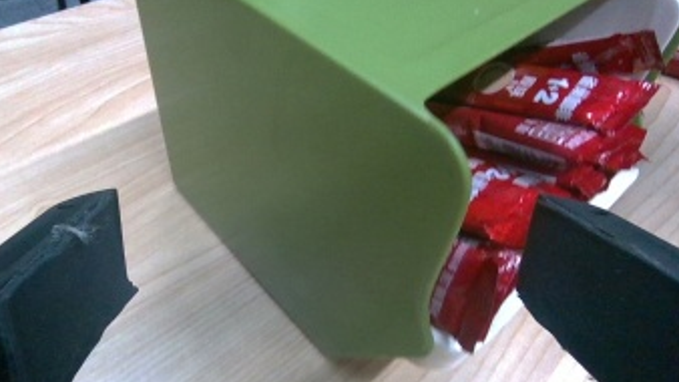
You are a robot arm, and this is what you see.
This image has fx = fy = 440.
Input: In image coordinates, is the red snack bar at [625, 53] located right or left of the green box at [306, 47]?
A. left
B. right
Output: B
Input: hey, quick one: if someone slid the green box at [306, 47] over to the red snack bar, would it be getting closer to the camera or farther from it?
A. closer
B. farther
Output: B
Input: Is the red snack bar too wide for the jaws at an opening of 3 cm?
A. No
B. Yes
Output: A
